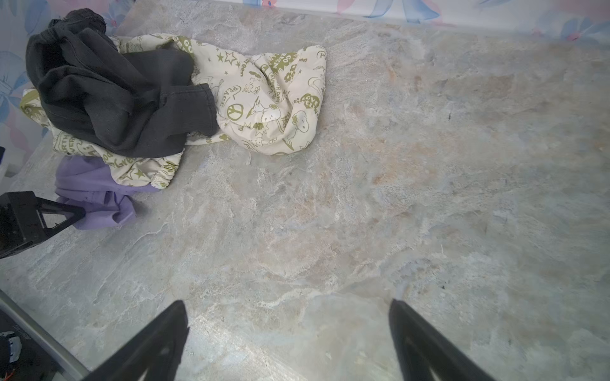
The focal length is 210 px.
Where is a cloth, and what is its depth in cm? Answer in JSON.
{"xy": [124, 101], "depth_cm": 31.6}
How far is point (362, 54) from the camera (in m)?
0.391
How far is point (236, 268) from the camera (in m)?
0.327
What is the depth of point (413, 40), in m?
0.379
